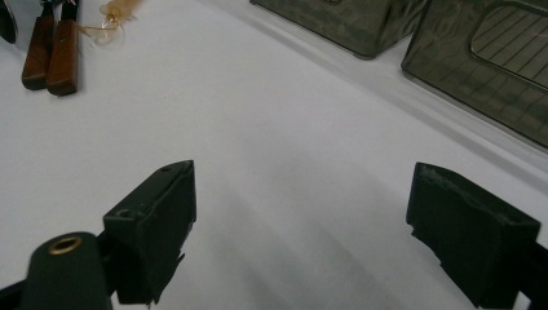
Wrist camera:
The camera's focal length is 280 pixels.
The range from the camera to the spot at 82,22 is 10 in.
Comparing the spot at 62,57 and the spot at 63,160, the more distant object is the spot at 62,57.
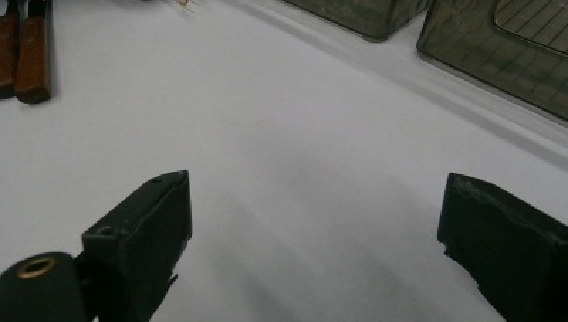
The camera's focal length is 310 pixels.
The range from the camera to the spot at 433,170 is 6 in.
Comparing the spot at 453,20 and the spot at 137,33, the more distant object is the spot at 137,33.
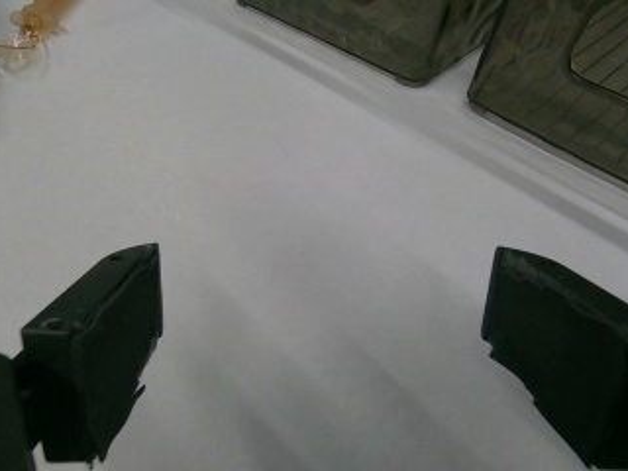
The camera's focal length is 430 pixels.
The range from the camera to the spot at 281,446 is 4 in.
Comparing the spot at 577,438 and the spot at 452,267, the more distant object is the spot at 452,267.
